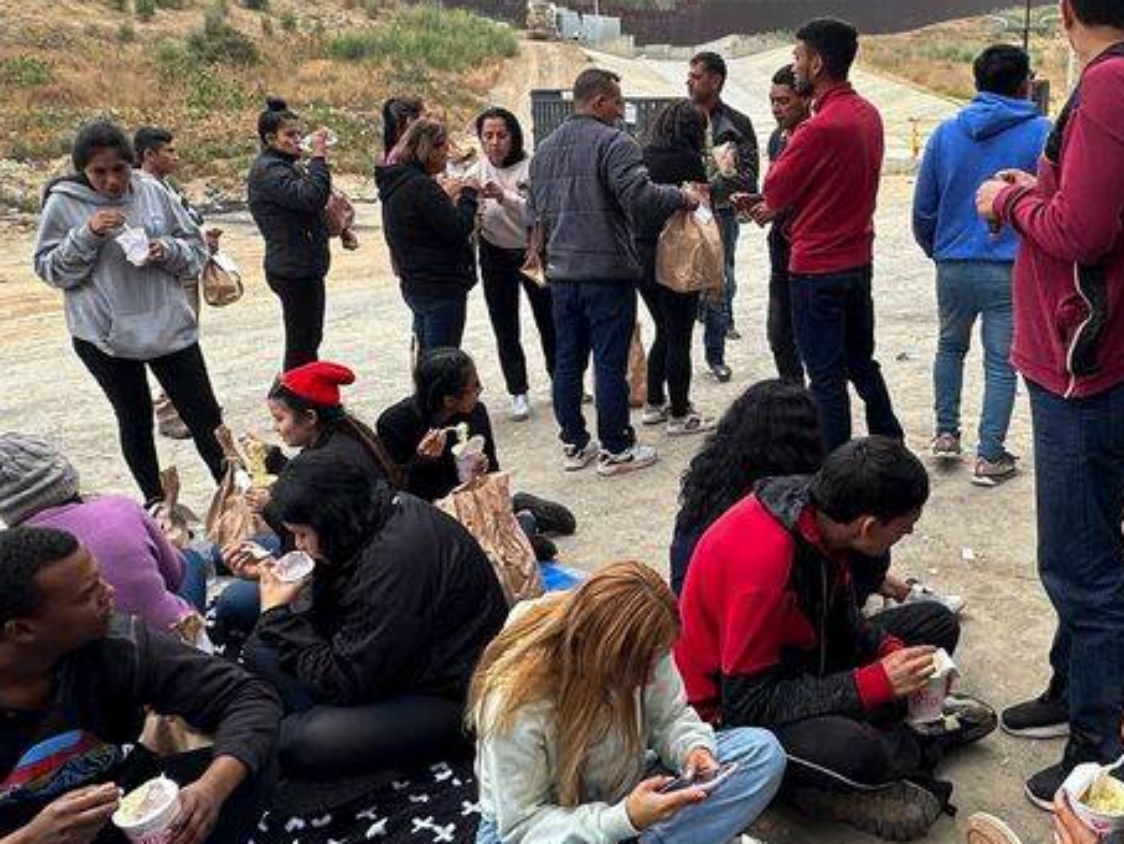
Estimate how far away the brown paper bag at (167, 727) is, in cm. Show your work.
Endpoints: (183, 617), (180, 751)
Actual size ≈ 35.1 cm
Size in the image = √((183 - 180)² + (751 - 617)²) = 134 px
Focal length ≈ 1130 px
Depth = focal length × actual size / size in the image = 1130 × 35.1 / 134 = 296.0 cm
